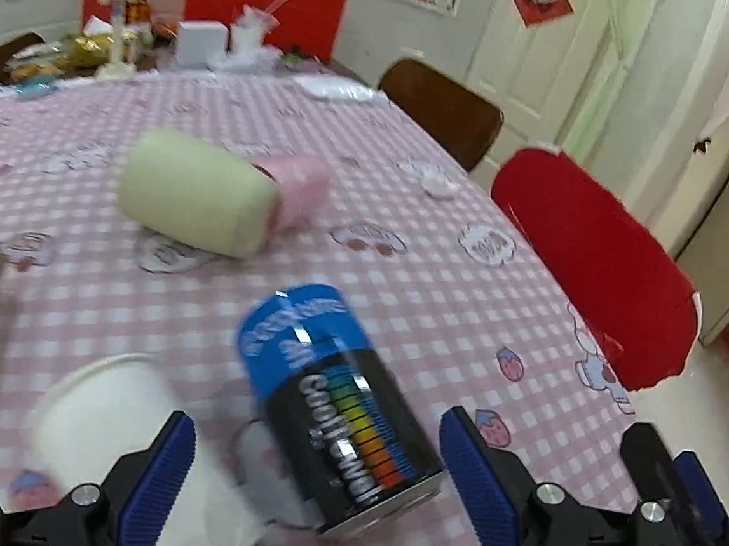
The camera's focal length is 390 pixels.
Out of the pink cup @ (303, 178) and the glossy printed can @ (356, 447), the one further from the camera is the pink cup.
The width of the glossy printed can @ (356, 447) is 5.7 cm.
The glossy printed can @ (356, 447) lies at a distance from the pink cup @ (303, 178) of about 21.9 cm.
